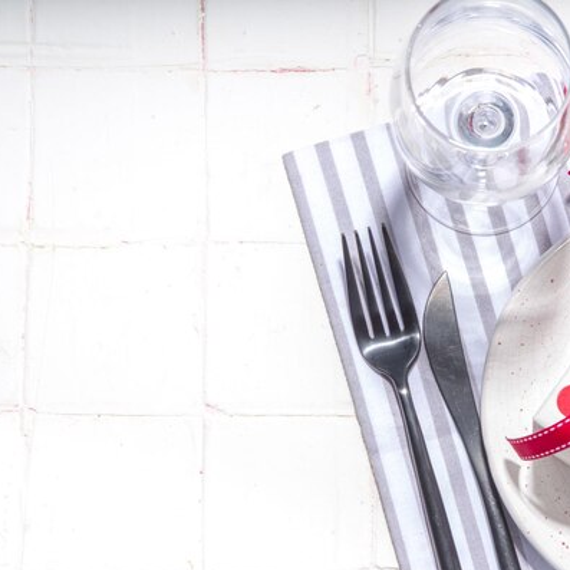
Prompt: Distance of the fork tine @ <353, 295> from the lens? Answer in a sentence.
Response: Seen from the camera, the fork tine @ <353, 295> lies at a depth of 86.3 cm.

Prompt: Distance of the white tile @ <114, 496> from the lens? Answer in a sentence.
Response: Seen from the camera, the white tile @ <114, 496> lies at a depth of 88.7 cm.

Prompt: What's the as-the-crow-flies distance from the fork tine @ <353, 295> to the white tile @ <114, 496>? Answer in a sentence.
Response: The vector from the fork tine @ <353, 295> to the white tile @ <114, 496> has a length of 15.5 cm.

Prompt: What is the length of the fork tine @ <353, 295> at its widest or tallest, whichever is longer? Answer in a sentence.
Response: The longest measurement of the fork tine @ <353, 295> is around 5.1 cm.

